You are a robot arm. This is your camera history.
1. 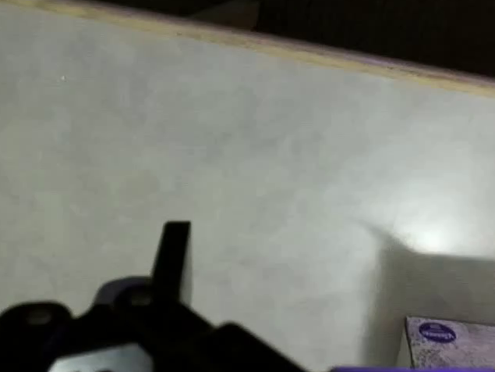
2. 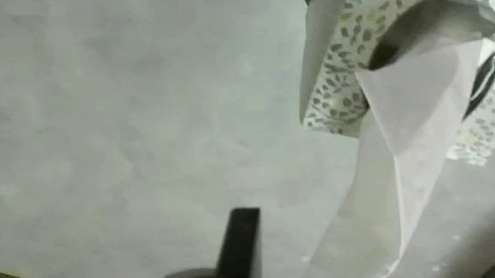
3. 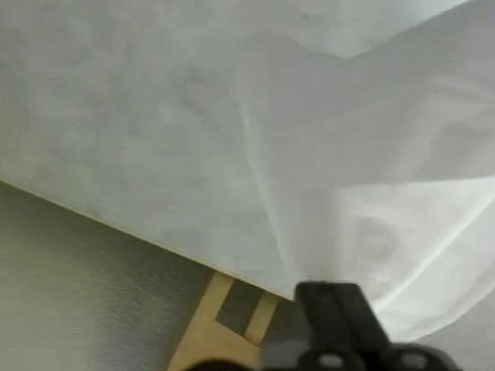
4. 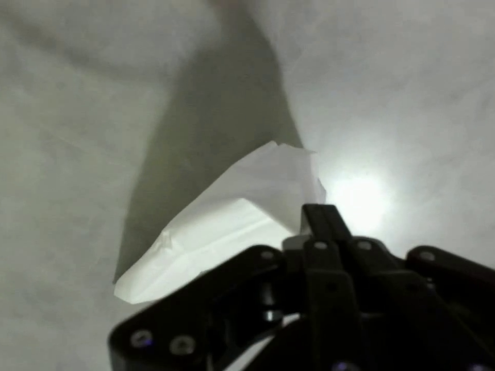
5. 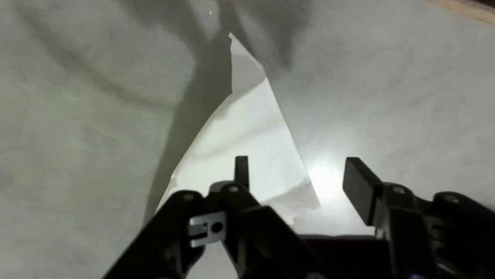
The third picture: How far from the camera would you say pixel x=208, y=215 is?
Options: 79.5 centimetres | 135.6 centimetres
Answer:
79.5 centimetres
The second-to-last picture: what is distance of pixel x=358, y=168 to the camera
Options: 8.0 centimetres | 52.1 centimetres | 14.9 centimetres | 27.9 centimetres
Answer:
27.9 centimetres
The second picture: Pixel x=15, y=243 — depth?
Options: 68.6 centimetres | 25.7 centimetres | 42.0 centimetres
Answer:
68.6 centimetres
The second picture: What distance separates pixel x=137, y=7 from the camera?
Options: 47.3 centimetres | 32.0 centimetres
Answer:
47.3 centimetres
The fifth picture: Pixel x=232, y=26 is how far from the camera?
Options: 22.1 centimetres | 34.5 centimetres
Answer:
22.1 centimetres
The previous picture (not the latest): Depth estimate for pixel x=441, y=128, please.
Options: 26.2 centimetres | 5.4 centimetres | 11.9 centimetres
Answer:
26.2 centimetres
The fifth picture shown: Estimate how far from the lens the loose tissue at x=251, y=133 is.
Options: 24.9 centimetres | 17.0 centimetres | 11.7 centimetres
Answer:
24.9 centimetres
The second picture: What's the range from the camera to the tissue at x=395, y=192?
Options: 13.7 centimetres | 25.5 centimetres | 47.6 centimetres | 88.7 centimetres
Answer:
25.5 centimetres
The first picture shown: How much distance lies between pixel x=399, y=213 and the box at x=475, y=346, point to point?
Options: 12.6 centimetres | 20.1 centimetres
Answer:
12.6 centimetres
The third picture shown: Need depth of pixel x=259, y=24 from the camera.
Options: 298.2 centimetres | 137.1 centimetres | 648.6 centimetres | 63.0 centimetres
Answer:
63.0 centimetres
